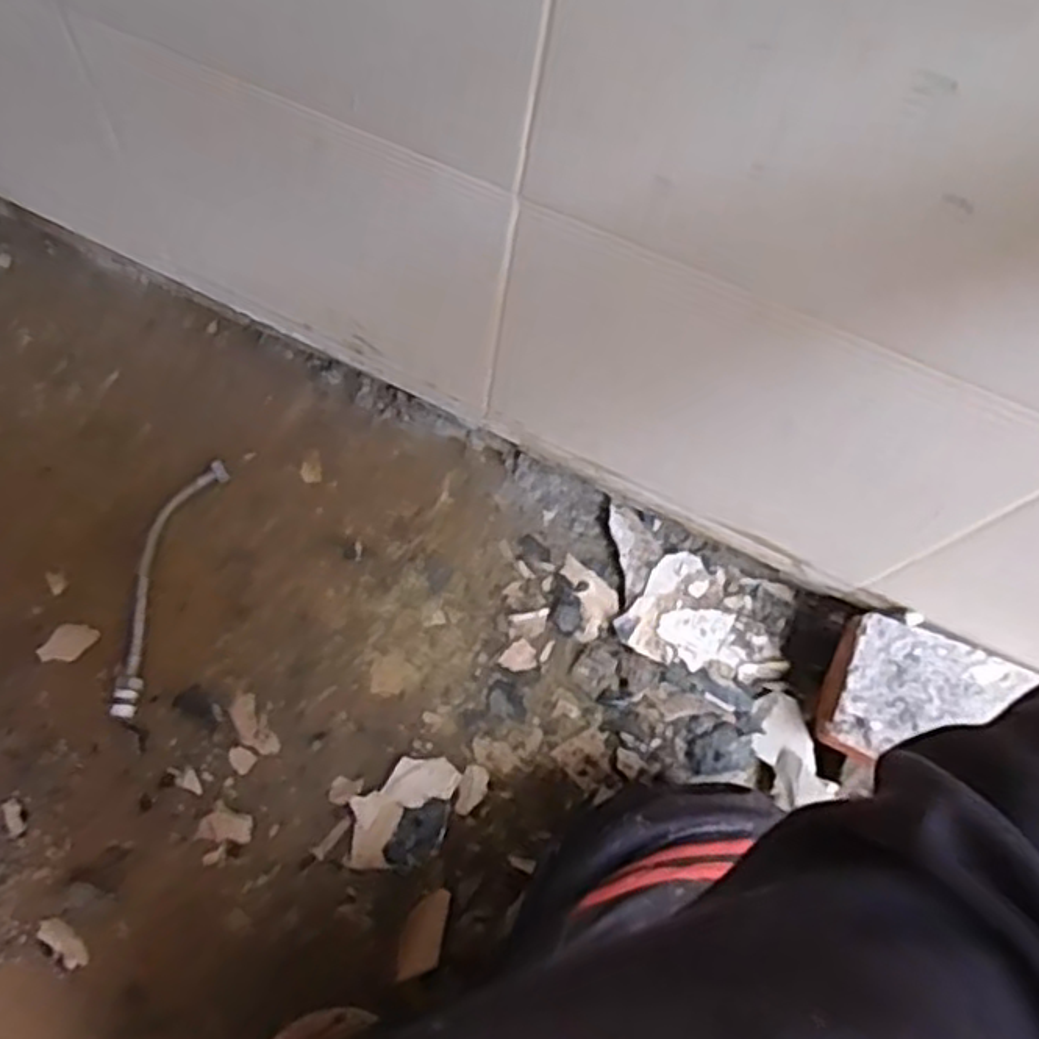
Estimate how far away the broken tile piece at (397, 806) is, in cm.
73.2
